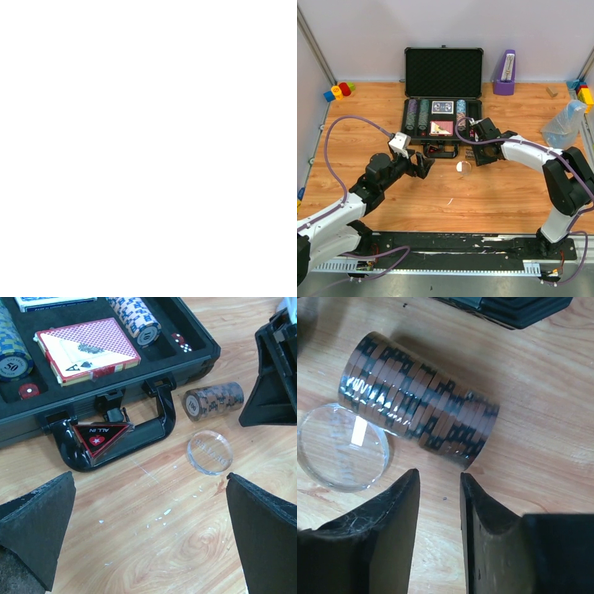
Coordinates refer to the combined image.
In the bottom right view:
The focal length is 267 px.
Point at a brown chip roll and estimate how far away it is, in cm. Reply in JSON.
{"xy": [419, 399], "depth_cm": 11.6}
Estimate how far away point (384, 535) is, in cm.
7.5
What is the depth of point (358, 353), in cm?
11.5
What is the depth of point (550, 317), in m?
0.130
